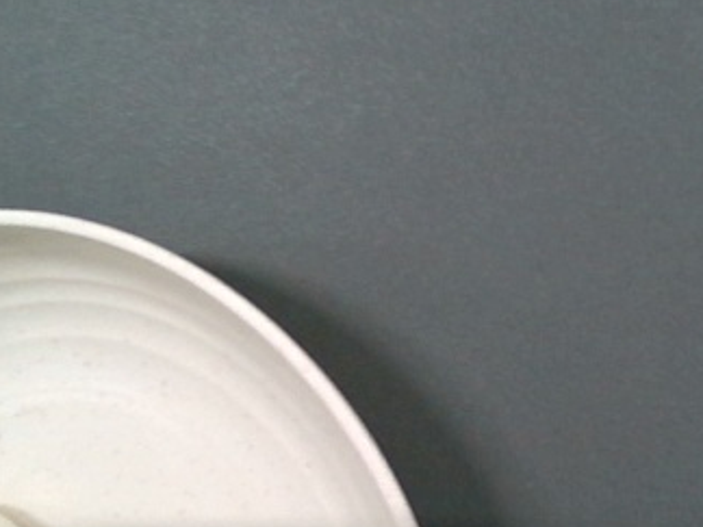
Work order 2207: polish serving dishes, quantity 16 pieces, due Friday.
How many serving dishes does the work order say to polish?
16 pieces
Compute the depth of the surface at (578,419) in camera coordinates. No need to be exact. Say it as you would aloud.
One hundred sixty-nine millimetres
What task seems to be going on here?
It isn't clear, since only part of a pale dish on a grey surface is in view and nothing is visibly being done to it.
Is the gap between the camera and the surface at (530,233) smaller than 300 millimetres? Answer yes or no.
Yes
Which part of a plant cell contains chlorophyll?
The chloroplast
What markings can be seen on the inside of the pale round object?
It has faint curved ridges and a few tiny specks.
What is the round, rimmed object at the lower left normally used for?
Holding or serving food
